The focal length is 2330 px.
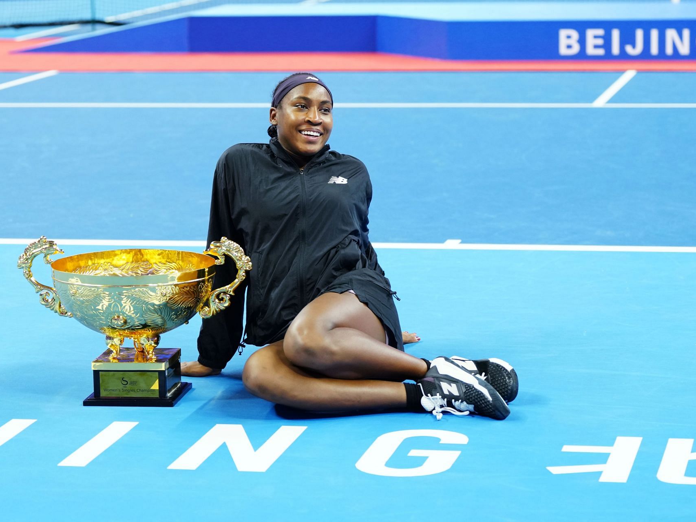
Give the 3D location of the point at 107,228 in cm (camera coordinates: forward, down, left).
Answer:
(1395, -19, 143)

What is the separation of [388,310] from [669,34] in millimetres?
19795

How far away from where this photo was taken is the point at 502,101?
2245 centimetres

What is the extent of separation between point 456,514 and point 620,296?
453 centimetres

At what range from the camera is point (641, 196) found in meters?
15.3

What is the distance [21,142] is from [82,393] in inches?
435

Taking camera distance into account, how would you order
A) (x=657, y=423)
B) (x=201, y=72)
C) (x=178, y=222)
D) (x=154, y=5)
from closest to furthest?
(x=657, y=423)
(x=178, y=222)
(x=201, y=72)
(x=154, y=5)

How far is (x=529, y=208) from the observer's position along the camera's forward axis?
14.8 metres

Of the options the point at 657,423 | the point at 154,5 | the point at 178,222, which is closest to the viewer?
the point at 657,423

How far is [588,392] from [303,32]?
79.5ft

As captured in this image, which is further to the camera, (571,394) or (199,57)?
(199,57)

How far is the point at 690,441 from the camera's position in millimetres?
7327

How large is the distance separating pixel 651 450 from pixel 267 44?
25.5 meters

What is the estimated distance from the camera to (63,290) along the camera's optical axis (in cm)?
803

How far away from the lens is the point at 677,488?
6.64 m

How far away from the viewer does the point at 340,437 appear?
7520 mm

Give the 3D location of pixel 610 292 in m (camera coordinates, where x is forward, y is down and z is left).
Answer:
(10.91, 0.15, -1.23)

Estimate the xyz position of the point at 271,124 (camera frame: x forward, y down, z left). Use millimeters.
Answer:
(8923, -523, 293)

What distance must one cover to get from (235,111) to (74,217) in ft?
24.1

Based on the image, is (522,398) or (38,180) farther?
(38,180)

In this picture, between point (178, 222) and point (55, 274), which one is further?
point (178, 222)

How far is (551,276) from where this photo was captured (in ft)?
37.8

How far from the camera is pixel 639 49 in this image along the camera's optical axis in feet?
91.5
